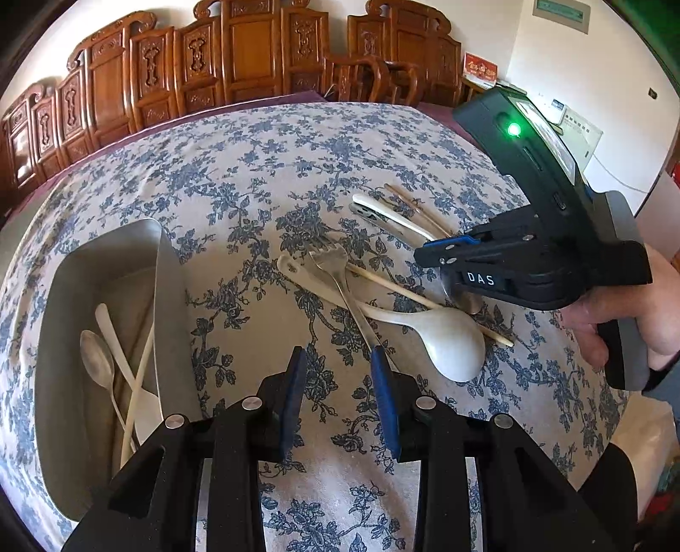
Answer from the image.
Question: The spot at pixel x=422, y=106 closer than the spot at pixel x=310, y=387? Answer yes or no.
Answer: No.

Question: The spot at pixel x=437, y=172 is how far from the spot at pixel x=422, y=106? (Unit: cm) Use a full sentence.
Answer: Measured point to point, the spot at pixel x=422, y=106 and the spot at pixel x=437, y=172 are 95.6 cm apart.

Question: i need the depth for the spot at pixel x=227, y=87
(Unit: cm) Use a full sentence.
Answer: The distance from the camera to the spot at pixel x=227, y=87 is 81.8 cm.

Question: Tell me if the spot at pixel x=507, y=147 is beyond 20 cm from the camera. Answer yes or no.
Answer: No.

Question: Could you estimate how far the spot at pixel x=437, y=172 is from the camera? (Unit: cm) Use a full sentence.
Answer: The spot at pixel x=437, y=172 appears at a camera distance of 34.1 cm.

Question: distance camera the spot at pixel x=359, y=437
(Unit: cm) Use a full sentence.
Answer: The camera is separated from the spot at pixel x=359, y=437 by 14.0 cm.

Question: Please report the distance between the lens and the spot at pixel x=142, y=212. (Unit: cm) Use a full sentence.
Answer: Judging by eye, the spot at pixel x=142, y=212 is 24.2 cm from the camera.

